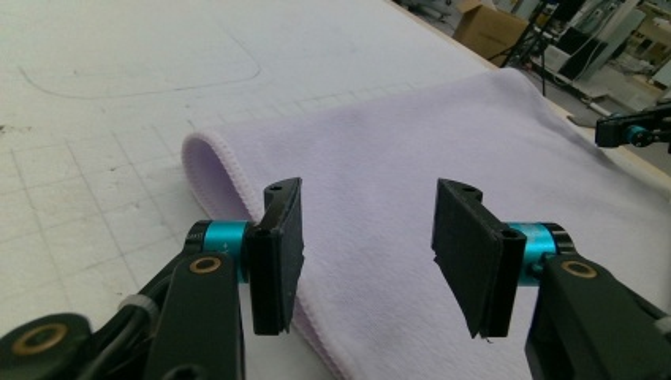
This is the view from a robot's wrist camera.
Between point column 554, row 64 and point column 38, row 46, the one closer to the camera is point column 38, row 46.
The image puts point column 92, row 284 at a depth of 12.2 cm.
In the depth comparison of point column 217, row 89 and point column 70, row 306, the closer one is point column 70, row 306.
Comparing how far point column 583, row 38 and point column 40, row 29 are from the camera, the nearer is point column 40, row 29.
